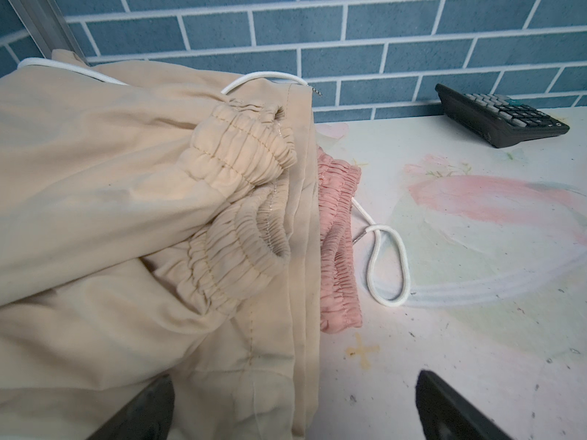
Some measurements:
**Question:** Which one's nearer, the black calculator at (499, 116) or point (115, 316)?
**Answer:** Point (115, 316) is closest.

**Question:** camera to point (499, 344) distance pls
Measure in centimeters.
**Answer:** Maybe 16.7 centimeters.

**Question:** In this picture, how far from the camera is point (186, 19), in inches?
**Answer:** 12.4 inches, roughly.

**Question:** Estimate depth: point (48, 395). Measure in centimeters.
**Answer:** Maybe 9.2 centimeters.

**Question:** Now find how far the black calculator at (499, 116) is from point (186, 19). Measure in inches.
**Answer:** Looks like 16.1 inches.

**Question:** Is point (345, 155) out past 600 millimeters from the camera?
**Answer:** no

